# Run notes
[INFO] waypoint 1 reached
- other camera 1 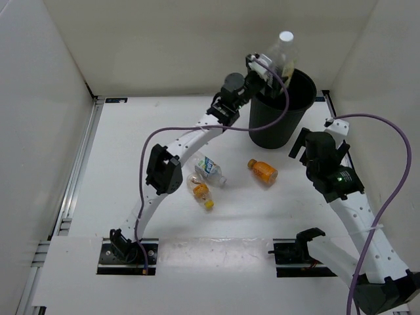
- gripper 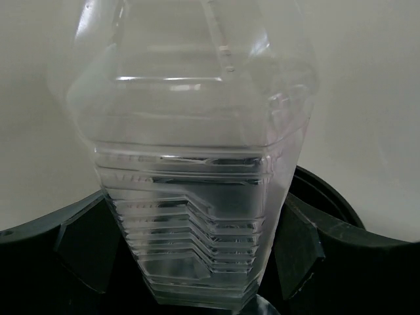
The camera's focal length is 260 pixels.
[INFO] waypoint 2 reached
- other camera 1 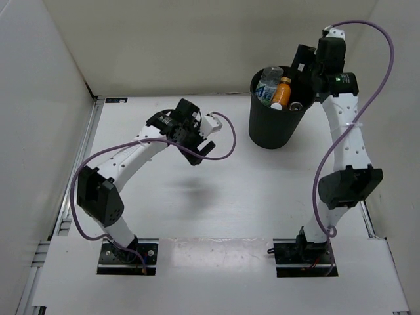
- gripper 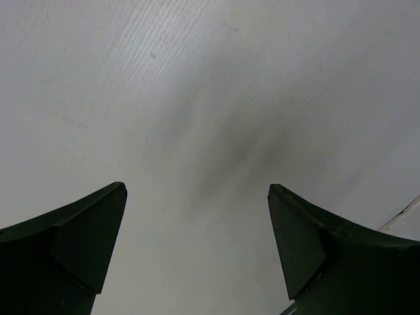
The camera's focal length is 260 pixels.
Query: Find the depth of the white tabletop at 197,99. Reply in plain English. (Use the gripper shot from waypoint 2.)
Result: The white tabletop at 197,99 sits about 28.3 centimeters away.
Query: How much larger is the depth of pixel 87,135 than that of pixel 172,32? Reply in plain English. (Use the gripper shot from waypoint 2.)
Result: 4.7 centimeters, approximately.
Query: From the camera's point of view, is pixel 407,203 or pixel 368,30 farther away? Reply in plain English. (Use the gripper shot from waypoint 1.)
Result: Pixel 407,203, I'd say.
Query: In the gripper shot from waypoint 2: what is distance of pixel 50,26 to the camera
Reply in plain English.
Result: Looks like 26.6 centimeters.
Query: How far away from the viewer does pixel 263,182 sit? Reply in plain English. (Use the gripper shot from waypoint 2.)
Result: Roughly 31.5 centimeters from the viewpoint.
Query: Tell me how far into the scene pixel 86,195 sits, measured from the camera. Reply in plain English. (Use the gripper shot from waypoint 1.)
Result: It's 40.4 centimeters away.
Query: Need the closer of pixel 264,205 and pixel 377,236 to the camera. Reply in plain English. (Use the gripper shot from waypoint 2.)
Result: Pixel 377,236 is nearer.
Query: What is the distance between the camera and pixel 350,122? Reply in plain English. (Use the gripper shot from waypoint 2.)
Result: Around 28.2 centimeters.
